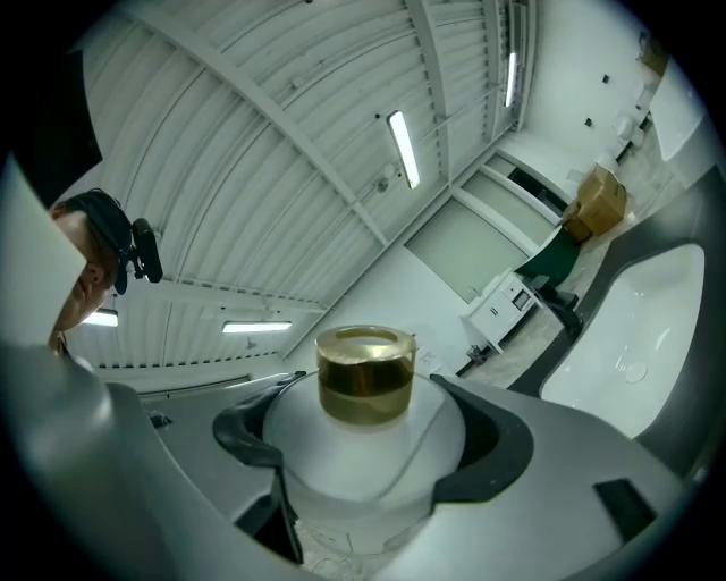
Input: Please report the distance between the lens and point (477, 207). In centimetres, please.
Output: Its depth is about 292.1 centimetres.
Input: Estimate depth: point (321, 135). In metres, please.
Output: The camera is 1.340 metres from point (321, 135).
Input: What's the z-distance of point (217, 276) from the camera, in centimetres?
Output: The depth is 168.5 centimetres.
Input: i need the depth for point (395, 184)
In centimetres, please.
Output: 249.2 centimetres.
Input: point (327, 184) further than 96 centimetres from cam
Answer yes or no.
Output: yes
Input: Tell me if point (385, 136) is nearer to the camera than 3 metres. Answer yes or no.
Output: yes
